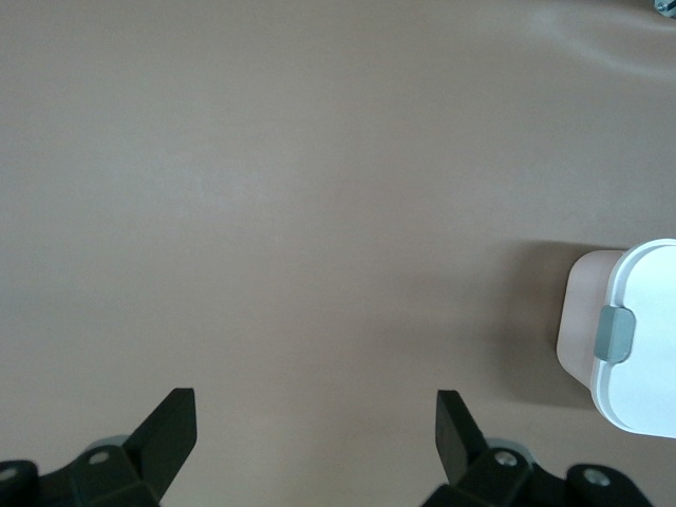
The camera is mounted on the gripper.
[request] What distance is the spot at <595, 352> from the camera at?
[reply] 487 mm.
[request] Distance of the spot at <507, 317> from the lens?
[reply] Roughly 632 mm from the viewpoint.
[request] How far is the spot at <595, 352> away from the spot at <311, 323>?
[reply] Roughly 378 mm in a straight line.
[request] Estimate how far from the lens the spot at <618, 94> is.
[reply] Estimated at 605 mm.
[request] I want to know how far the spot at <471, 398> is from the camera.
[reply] 642 mm from the camera.
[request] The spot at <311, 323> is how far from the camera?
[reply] Depth: 627 mm.
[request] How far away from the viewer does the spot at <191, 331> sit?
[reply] 624 mm from the camera.
